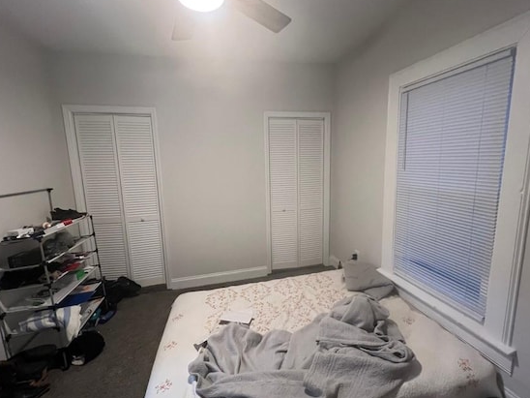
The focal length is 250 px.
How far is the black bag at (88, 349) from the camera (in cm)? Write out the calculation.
Edges: (68, 347), (104, 347)
Real span ≈ 29.3 cm
Span in pixels = 104 - 68 = 36 px
Distance from the camera = focal length * real span / span in pixels = 250 * 29.3 / 36 = 203.5 cm
